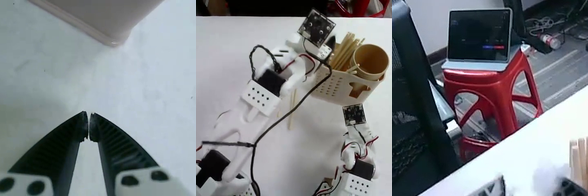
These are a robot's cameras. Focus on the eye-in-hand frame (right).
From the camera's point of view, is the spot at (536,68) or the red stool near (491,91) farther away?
spot at (536,68)

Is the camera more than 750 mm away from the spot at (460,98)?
yes

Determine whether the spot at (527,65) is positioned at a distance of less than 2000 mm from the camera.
yes

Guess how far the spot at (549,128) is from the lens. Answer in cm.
49.0

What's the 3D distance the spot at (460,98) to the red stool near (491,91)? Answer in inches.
23.9

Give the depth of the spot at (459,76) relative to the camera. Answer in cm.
127.4

